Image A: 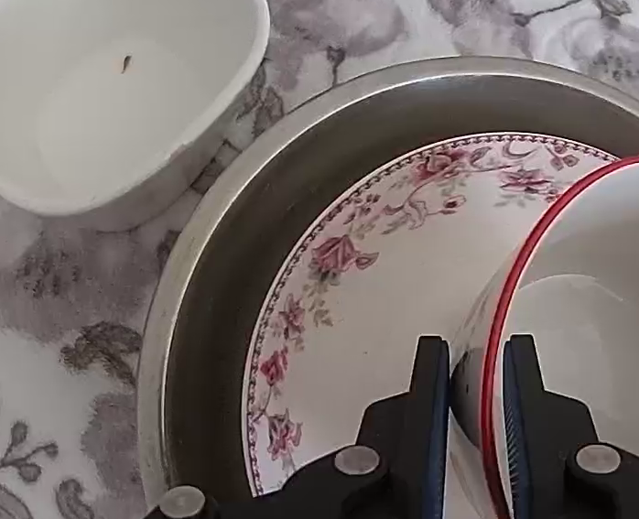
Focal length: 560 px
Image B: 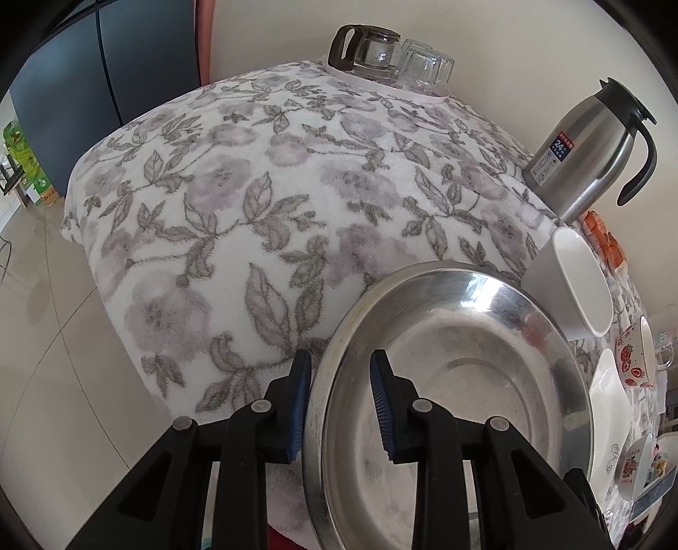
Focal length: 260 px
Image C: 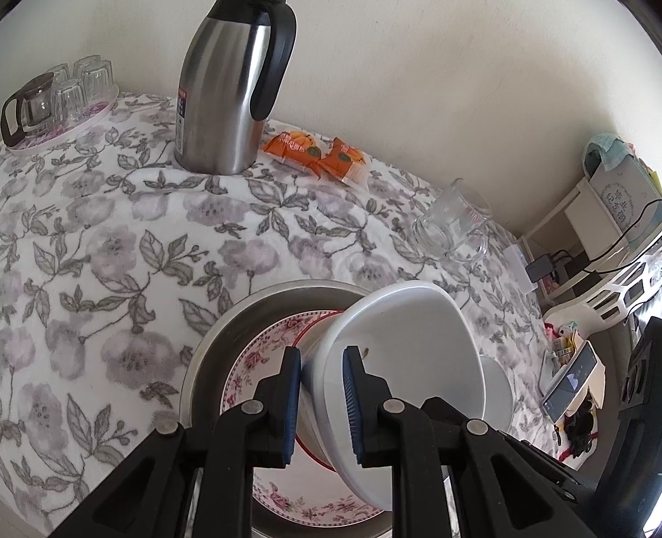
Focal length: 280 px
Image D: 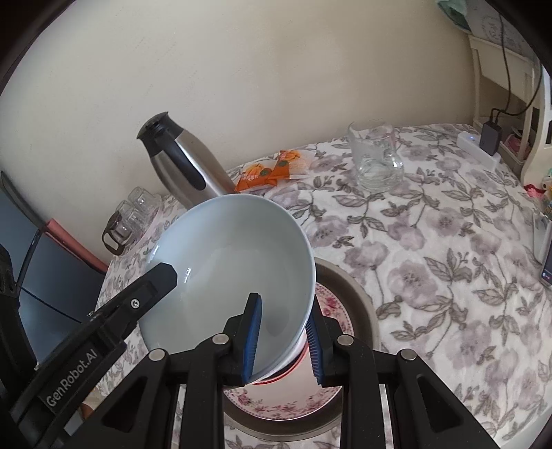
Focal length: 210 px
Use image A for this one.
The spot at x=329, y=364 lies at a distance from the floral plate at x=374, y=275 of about 3.2 cm.
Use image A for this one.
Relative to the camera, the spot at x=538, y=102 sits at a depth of 17.6 cm.
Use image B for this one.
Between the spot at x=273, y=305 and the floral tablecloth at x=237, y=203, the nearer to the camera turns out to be the spot at x=273, y=305.
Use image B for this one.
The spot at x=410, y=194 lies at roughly 23.2 cm from the camera.
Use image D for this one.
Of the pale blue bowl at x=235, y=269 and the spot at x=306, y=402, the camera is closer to the pale blue bowl at x=235, y=269.
